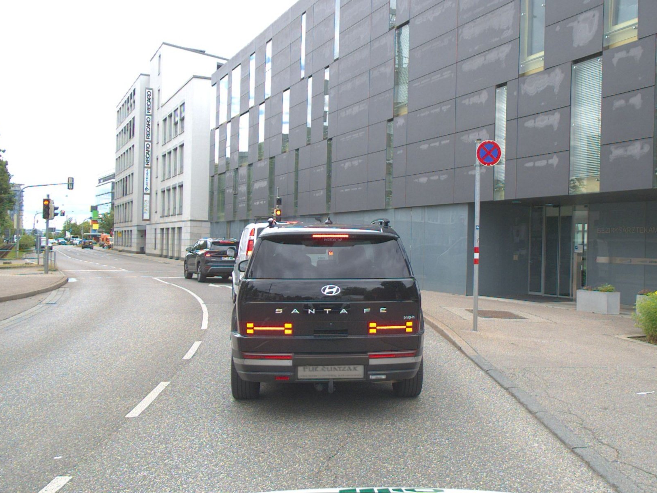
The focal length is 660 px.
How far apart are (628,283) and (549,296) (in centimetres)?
267

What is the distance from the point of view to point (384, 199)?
2517cm

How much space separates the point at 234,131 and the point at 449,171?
25547mm

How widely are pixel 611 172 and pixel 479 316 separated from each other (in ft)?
17.1

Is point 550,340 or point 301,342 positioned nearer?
point 301,342

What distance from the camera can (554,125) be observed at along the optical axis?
55.6ft

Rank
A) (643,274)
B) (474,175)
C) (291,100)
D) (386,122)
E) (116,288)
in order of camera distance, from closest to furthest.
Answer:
(643,274)
(474,175)
(116,288)
(386,122)
(291,100)

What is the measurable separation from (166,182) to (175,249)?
710cm

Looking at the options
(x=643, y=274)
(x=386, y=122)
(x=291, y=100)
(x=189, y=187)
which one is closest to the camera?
(x=643, y=274)

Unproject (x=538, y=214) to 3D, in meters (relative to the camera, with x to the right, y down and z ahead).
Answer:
(6.92, -1.01, 21.52)

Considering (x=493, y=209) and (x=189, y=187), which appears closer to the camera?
(x=493, y=209)

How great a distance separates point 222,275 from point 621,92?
51.4ft

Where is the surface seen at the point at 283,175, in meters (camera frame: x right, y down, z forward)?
(-2.41, -3.62, 35.45)

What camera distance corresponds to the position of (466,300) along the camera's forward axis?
688 inches

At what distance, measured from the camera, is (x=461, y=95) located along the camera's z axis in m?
20.7

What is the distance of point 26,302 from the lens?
1786cm

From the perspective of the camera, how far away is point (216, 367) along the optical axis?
8.47 metres

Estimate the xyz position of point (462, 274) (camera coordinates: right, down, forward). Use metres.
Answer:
(4.22, 0.84, 20.73)

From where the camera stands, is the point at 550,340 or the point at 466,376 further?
the point at 550,340

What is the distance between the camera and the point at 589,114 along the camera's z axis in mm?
16053

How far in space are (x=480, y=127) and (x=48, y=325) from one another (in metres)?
13.0

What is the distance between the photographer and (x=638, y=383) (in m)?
7.09

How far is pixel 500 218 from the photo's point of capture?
20951 millimetres
